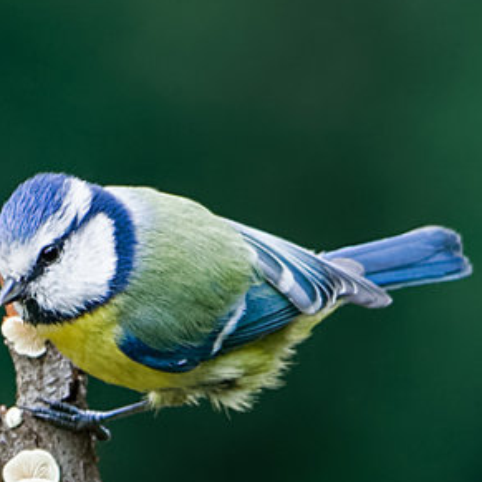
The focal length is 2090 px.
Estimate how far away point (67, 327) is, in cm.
49.9
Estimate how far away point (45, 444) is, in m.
0.437
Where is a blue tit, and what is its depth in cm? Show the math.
Location: (183, 289)
Endpoints: (4, 285), (464, 275)
Size in pixels = √((464 − 4)² + (285 − 275)²) = 460 px
Actual size ≈ 11.5 cm
Distance from the camera = focal length × actual size ÷ size in pixels = 2090 × 11.5 ÷ 460 = 52.2 cm
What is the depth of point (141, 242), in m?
0.522
